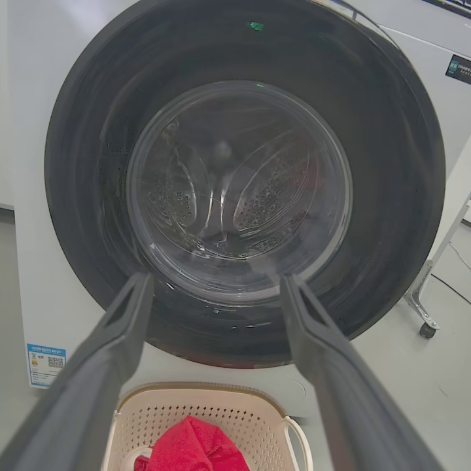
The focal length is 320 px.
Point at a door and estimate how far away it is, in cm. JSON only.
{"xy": [242, 190], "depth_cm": 45.9}
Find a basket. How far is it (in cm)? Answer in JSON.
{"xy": [209, 411], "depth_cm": 53.6}
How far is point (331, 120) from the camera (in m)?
0.36
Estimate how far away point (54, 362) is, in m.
0.55
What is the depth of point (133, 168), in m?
0.43
